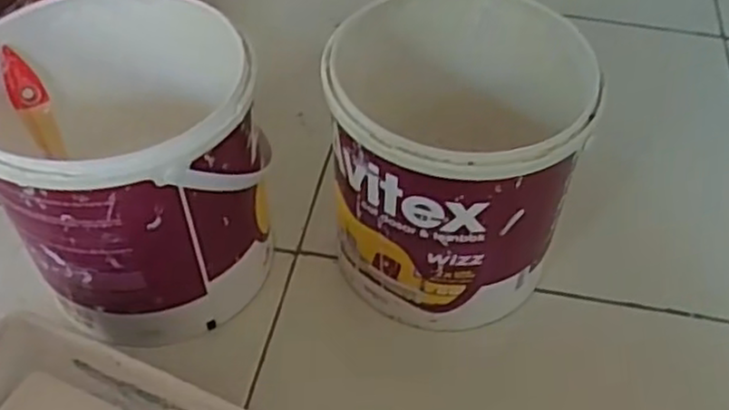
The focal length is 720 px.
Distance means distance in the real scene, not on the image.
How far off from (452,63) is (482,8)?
55 millimetres

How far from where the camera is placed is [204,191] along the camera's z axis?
17.95 inches

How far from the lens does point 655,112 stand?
2.384 feet

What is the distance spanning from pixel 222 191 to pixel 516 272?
0.709 feet

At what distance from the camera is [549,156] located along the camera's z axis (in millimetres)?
419

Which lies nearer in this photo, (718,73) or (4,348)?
(4,348)

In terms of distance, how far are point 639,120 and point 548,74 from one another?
0.825 ft

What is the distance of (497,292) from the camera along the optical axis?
0.53 metres

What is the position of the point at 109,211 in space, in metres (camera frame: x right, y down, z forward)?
(-0.150, 0.004, 0.430)

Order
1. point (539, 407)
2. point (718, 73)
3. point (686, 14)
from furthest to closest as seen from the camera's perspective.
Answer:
point (686, 14) → point (718, 73) → point (539, 407)

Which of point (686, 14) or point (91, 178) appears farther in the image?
point (686, 14)

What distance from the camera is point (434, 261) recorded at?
489 mm

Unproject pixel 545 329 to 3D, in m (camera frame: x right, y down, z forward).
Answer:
(0.166, 0.114, 0.645)

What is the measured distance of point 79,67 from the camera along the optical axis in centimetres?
54.6

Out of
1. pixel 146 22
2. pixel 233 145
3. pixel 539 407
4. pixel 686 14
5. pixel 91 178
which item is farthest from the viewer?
pixel 686 14

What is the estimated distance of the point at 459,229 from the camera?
459 millimetres

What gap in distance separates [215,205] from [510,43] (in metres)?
0.24

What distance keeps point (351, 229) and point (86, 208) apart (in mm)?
180

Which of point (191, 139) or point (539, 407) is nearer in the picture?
point (191, 139)

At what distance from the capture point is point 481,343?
67.4 cm

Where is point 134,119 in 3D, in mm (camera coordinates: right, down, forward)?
(-176, -66, 563)

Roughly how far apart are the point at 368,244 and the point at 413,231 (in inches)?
2.05

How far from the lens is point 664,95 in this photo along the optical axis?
0.73 m
